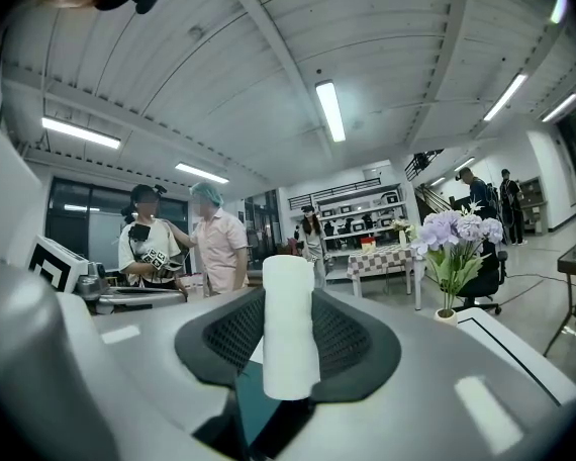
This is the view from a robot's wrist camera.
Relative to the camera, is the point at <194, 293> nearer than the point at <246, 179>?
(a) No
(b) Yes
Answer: b
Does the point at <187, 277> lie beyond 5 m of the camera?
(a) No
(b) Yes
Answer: a
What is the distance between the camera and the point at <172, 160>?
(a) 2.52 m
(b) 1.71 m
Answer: a
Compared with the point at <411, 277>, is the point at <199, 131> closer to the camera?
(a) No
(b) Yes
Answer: b
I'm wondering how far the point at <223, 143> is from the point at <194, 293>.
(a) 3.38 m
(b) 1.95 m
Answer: a
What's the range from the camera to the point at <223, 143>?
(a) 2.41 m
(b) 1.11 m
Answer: a
